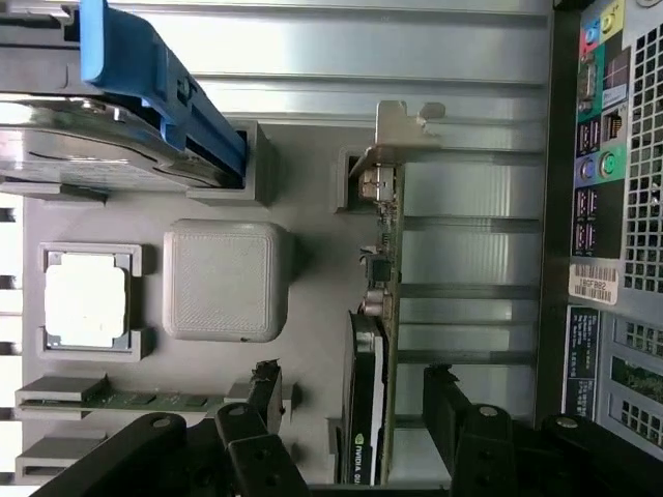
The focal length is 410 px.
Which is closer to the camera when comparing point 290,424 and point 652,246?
point 652,246

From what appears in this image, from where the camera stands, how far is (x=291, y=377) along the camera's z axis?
0.782 feet

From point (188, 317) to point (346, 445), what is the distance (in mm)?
105

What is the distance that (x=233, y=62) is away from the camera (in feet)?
0.770

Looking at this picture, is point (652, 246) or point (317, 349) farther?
point (317, 349)

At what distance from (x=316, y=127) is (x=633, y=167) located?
15.6 centimetres

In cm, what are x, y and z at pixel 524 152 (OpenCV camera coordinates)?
(11.4, -5.9, 23.7)

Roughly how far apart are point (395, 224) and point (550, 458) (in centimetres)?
9.3

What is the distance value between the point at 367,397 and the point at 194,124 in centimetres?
11.7

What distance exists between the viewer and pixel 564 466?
8.6cm

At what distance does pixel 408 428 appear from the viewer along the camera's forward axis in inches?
9.71

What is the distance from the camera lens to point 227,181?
0.193m

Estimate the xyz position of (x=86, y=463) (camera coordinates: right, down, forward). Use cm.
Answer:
(-4.8, 4.1, 7.9)

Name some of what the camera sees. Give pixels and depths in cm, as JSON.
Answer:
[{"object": "grey parts tray", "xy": [310, 311], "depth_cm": 23.7}, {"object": "green memory stick", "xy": [146, 398], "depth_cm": 22.5}, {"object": "grey square block", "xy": [223, 280], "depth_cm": 9.4}, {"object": "gpu", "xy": [371, 352], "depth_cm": 16.1}, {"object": "processor", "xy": [86, 300], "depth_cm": 21.8}, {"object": "blue caddy", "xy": [146, 94], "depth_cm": 8.6}]

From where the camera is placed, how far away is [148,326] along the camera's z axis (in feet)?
0.768

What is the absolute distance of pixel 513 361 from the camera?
9.59 inches

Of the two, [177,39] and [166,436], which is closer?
[166,436]

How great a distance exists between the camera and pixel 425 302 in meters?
0.243
